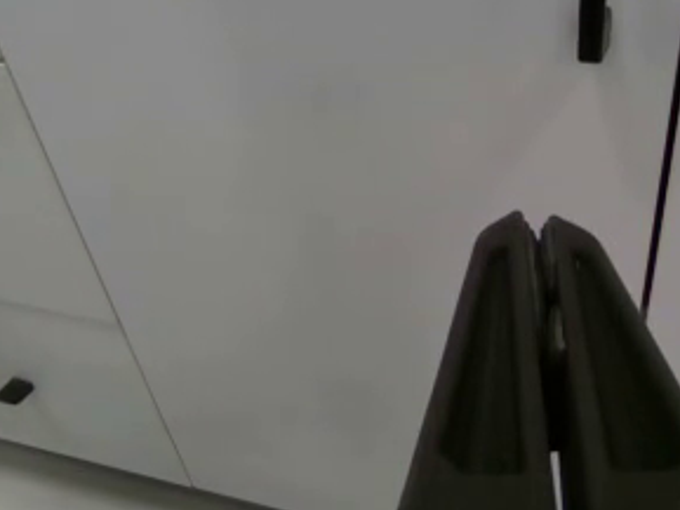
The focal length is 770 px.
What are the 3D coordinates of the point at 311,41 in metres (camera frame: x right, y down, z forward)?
(-0.012, -0.106, 0.396)

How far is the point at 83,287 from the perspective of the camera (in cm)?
61.3

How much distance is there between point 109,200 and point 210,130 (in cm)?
11.2

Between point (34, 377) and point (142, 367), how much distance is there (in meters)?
0.135

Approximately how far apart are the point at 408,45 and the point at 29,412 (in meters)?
0.568

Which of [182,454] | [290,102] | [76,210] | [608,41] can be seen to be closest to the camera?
[608,41]

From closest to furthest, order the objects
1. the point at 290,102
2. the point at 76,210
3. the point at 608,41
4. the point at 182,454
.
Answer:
the point at 608,41, the point at 290,102, the point at 76,210, the point at 182,454

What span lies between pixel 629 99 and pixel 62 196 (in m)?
0.380

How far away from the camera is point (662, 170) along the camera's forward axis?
349 mm

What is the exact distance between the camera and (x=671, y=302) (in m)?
0.392

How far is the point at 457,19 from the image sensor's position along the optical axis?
1.173ft

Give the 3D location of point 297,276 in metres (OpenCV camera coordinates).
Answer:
(-0.024, 0.014, 0.507)

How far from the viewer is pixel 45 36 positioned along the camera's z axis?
46.9cm

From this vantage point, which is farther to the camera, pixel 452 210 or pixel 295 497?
pixel 295 497

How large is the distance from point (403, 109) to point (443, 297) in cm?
12.7

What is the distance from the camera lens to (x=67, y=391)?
0.727m

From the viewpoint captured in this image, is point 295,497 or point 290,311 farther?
point 295,497

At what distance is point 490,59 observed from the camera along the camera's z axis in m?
0.363

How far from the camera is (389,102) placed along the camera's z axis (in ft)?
1.313

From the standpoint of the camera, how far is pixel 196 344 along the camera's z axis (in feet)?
1.963

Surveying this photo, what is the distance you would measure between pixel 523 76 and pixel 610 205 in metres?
0.079

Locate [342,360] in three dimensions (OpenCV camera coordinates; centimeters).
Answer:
(0.4, 7.4, 54.3)

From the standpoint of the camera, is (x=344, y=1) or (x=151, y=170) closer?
(x=344, y=1)
